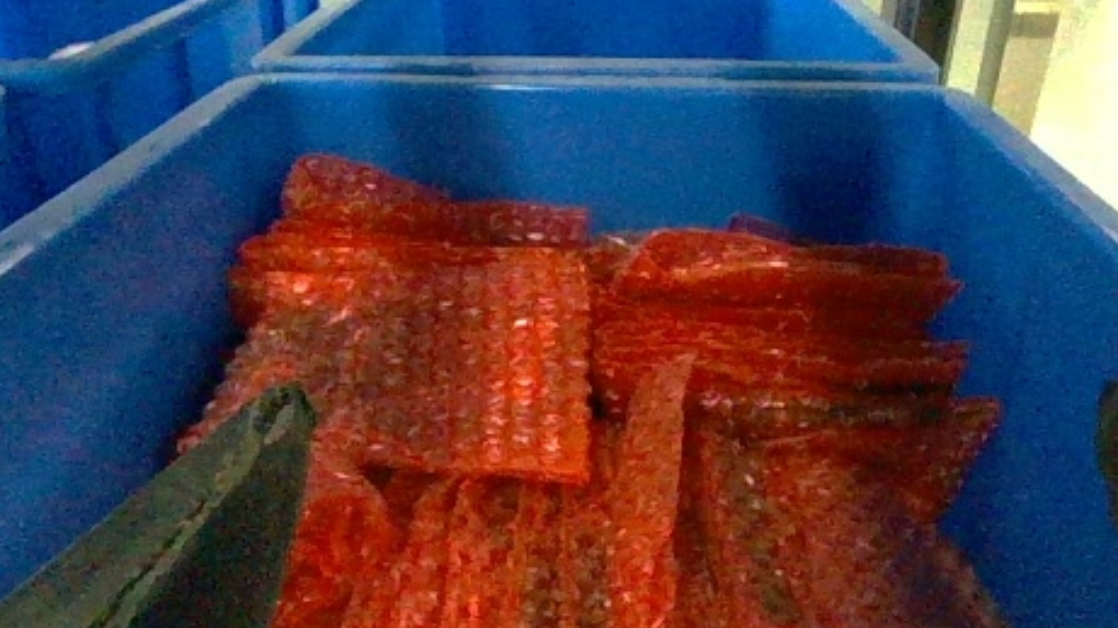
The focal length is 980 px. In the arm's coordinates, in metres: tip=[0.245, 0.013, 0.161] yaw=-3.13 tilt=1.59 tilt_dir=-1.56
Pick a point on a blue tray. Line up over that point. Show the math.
Blue tray: at (69, 347)
Spot straight below the gripper: below the picture
Gap right in the picture ≈ -0.179 m
Gap up in the picture ≈ 0.163 m
Picture right, in the arm's axes = (cos(yaw), sin(yaw)) = (cos(-3.13), sin(-3.13)) = (-1.000, -0.012)
Picture up, in the arm's axes = (-sin(yaw), cos(yaw)) = (0.012, -1.000)
Move = gap right × picture right + gap up × picture up = -0.179 × (-1.000, -0.012) + 0.163 × (0.012, -1.000) = (0.181, -0.161) m
Target = tip + move = (0.245, 0.013) + (0.181, -0.161) = (0.426, -0.148) m
Length of the move = √(0.181² + (-0.161)²) = 0.242 m
Lined up before moving (within 0.02 m)? 0.242 ≥ 0.02, so no
